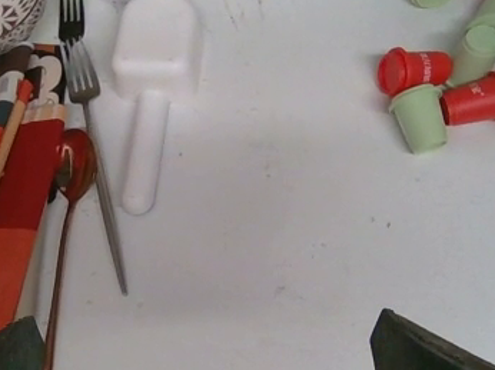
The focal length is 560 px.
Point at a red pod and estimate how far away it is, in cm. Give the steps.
Location: (487, 99)
Opposite edges: (477, 82), (481, 120)
Apparent size = sqrt((481 - 477)^2 + (120 - 82)^2) = 38 px
Actual size: about 2.7 cm
Depth = focal length * actual size / apparent size = 560 * 2.7 / 38 = 39.8 cm
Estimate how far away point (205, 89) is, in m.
0.457
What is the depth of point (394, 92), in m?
0.415
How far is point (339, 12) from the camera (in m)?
0.464
